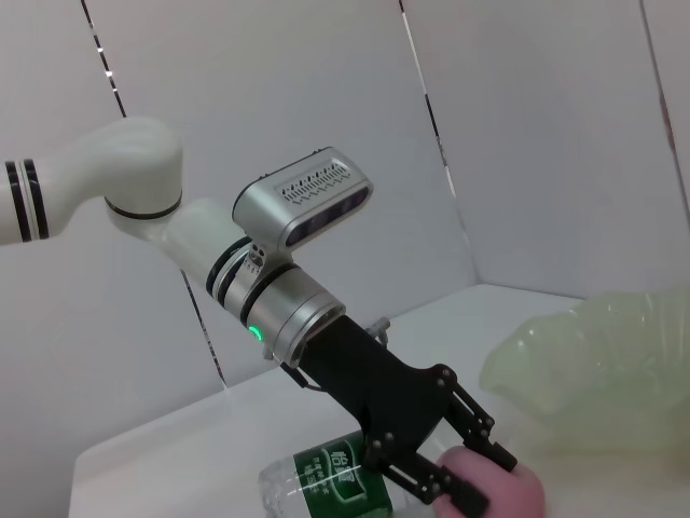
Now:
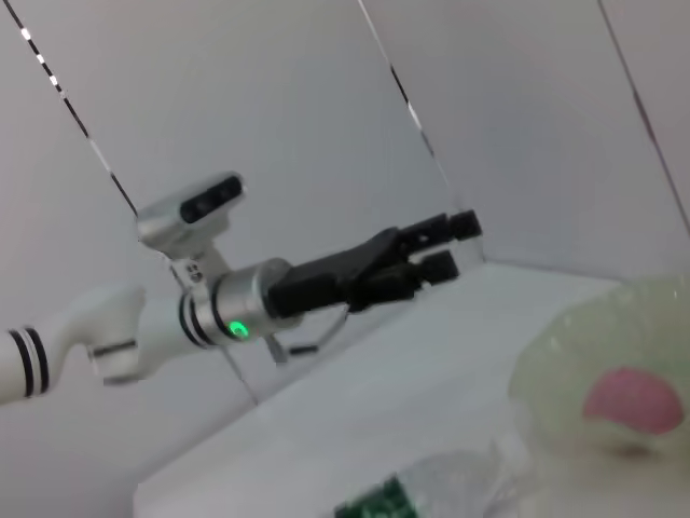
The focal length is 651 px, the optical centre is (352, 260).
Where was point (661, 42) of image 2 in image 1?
out of view
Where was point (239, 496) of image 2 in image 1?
[194, 463]
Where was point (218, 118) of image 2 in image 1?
[237, 89]
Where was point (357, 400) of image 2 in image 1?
hidden
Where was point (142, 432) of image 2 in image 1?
[102, 396]
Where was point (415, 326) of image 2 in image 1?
[401, 332]
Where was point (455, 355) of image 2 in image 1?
[440, 356]
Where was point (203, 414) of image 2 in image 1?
[168, 389]
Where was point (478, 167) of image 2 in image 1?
[487, 180]
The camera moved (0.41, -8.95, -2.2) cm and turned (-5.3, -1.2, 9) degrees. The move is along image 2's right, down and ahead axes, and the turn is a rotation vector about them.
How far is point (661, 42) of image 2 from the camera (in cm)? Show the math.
Match in image 1: out of view, so can't triangulate
Estimated depth ≈ 51.8 cm
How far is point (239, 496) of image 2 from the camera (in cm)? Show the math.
Match in image 1: (194, 463)
Lens distortion: small
Without the rotation = (194, 463) rotated by (5.3, 1.2, -9) degrees = (240, 418)
Shift in y = 418 − 496 = -78 px
Pixels from centre = 418 − 260 = 158 px
Depth = (focal length × move down − pixels from centre × move ahead) / shift = (651 × (-8.95) − 158 × (-2.2)) / (-78) = (-5826.45 − (-347.6)) / (-78) = -5478.85 / (-78) = 70.2 cm
